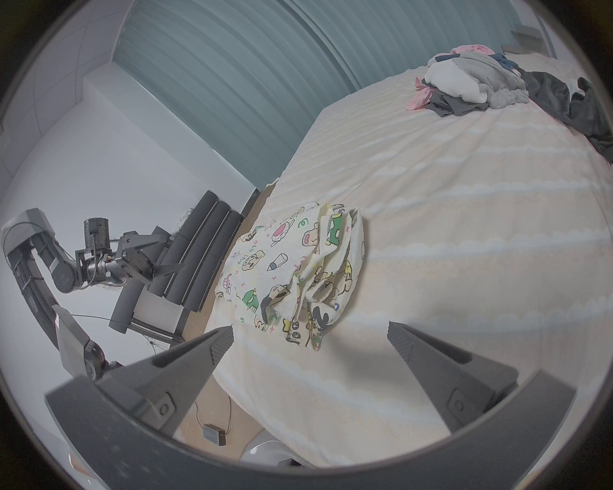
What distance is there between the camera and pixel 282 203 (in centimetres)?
45.1

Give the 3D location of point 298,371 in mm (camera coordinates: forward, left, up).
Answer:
(159, 9, -142)

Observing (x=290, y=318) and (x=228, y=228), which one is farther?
(x=228, y=228)

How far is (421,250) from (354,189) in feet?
0.554

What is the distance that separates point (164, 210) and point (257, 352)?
1.865 metres

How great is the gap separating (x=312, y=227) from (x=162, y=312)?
2015 mm

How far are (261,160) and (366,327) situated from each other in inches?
81.12

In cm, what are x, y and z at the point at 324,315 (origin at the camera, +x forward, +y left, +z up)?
(16.4, -1.9, -7.3)

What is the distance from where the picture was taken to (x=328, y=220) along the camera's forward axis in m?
0.213

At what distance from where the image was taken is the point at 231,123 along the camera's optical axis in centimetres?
139.3

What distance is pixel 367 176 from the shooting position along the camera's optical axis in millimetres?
284

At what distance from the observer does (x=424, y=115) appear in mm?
277

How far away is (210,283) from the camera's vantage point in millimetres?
1558

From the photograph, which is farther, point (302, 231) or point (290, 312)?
point (302, 231)

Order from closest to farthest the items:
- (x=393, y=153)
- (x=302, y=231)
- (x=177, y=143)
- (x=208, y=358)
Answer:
(x=208, y=358), (x=302, y=231), (x=393, y=153), (x=177, y=143)

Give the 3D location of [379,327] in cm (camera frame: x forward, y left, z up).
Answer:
(14.5, -7.2, -8.1)

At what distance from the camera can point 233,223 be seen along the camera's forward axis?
1823mm

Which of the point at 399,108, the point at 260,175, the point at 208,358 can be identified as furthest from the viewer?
the point at 260,175

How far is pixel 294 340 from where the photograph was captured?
0.572 ft

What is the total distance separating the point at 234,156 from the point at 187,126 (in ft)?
2.250

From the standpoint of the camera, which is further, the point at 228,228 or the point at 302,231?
the point at 228,228

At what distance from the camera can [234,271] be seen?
303 millimetres

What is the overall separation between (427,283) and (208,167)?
2.144m
